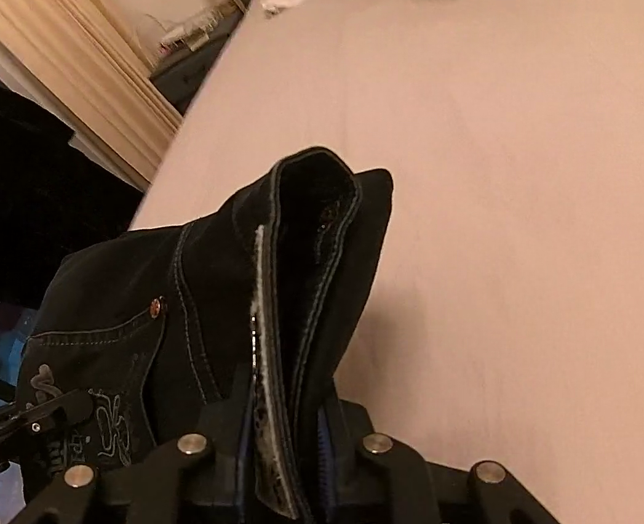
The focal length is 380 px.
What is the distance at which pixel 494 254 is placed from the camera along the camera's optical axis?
0.775 ft

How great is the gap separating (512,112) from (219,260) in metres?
0.302

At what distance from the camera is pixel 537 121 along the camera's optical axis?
280mm

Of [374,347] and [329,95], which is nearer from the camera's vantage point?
[374,347]

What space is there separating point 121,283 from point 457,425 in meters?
0.199

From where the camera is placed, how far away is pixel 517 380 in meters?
0.186

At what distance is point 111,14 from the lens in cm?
121.2

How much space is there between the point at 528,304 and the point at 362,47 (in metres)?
0.452

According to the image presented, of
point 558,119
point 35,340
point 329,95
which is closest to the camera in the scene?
point 35,340

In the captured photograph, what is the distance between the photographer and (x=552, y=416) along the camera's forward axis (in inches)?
6.49

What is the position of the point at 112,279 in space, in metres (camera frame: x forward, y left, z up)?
(0.184, 0.114, -0.009)

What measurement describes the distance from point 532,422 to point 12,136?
112.6 centimetres

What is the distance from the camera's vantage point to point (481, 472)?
67 millimetres

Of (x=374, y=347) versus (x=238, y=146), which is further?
(x=238, y=146)

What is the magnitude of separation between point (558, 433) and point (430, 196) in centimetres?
19.6

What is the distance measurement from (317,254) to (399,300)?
15.0 cm

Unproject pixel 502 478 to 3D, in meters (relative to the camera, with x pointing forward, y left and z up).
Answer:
(0.063, -0.039, -0.044)

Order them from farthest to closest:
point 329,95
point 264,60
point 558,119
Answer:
point 264,60 → point 329,95 → point 558,119

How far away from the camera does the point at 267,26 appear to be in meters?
0.802

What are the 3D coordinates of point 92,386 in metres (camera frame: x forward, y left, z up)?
(0.167, 0.121, -0.067)

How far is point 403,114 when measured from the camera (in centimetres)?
36.2

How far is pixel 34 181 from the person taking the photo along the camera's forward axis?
0.738m

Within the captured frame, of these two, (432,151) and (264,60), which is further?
(264,60)
